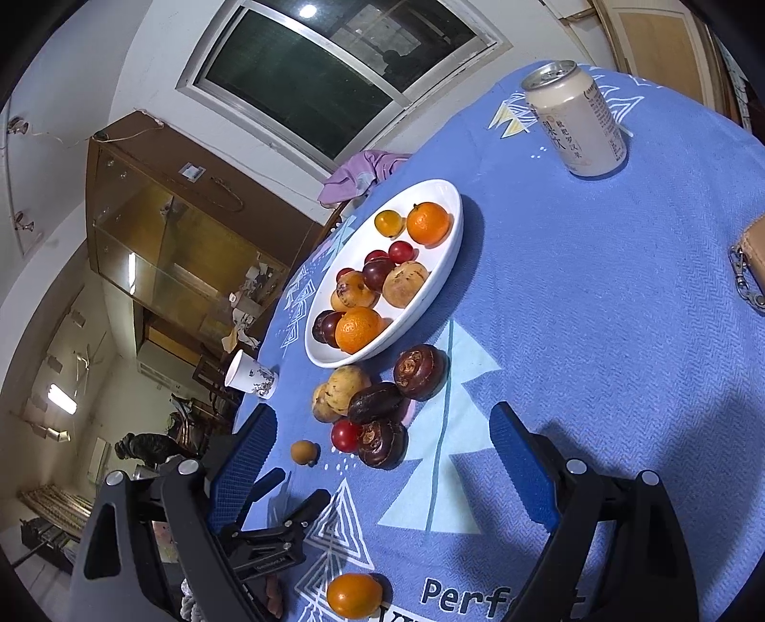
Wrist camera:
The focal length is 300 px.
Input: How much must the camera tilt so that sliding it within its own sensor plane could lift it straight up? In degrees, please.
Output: 29
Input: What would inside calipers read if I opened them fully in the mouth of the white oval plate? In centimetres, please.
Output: 24.8
